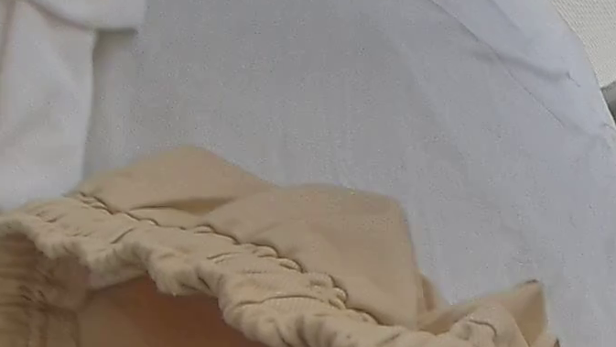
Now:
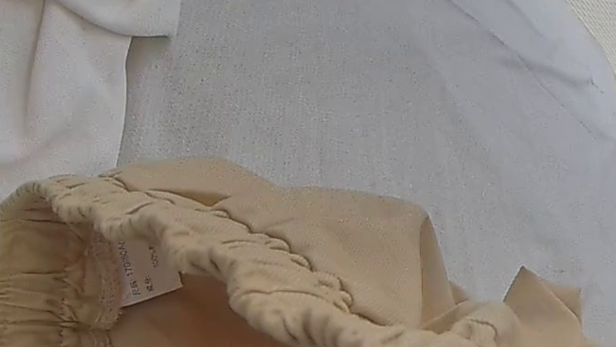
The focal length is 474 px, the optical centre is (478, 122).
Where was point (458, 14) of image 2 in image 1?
[430, 6]
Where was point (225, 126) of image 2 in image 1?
[188, 117]
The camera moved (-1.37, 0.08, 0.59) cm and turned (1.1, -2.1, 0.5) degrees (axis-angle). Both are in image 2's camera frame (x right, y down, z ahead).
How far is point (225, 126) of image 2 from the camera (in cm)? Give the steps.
Match in image 1: (188, 117)
Lens distortion: too large to triangulate
Depth by eye ≈ 20.6 cm
